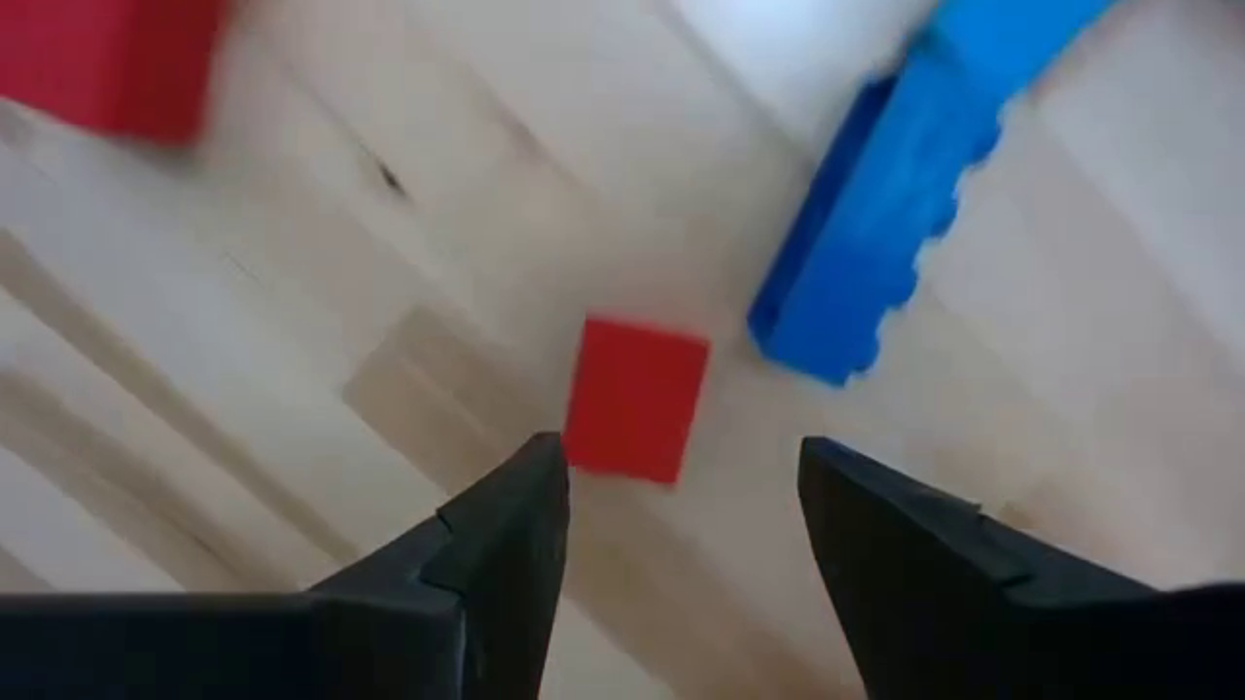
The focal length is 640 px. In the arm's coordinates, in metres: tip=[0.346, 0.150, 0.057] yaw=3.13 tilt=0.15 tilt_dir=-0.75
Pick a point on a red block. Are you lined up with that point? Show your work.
Red block: at (642, 362)
Spot straight below the gripper: (697, 384)
Gap right in the picture ~ -0.013 m
Gap up in the picture ~ 0.005 m
Picture right, in the arm's axes = (cos(yaw), sin(yaw)) = (cos(3.13), sin(3.13)) = (-1.000, 0.012)
Picture up, in the arm's axes = (-sin(yaw), cos(yaw)) = (-0.012, -1.000)
Move = gap right * picture right + gap up * picture up = -0.013 * (-1.000, 0.012) + 0.005 * (-0.012, -1.000) = (0.013, -0.005) m
Target = tip + move = (0.346, 0.150) + (0.013, -0.005) = (0.359, 0.145) m
Distance to move = sqrt(0.013**2 + (-0.005)**2) = 0.014 m
Lined up (within 0.02 m)? 0.014 < 0.02, so yes
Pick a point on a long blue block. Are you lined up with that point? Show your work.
Long blue block: at (919, 133)
Spot straight below the gripper: (697, 384)
Gap right in the picture ~ 0.040 m
Gap up in the picture ~ 0.055 m
Picture right, in the arm's axes = (cos(yaw), sin(yaw)) = (cos(3.13), sin(3.13)) = (-1.000, 0.012)
Picture up, in the arm's axes = (-sin(yaw), cos(yaw)) = (-0.012, -1.000)
Move = gap right * picture right + gap up * picture up = 0.040 * (-1.000, 0.012) + 0.055 * (-0.012, -1.000) = (-0.041, -0.055) m
Target = tip + move = (0.346, 0.150) + (-0.041, -0.055) = (0.305, 0.095) m
Distance to move = sqrt((-0.041)**2 + (-0.055)**2) = 0.069 m
Lined up (within 0.02 m)? 0.069 >= 0.02, so no
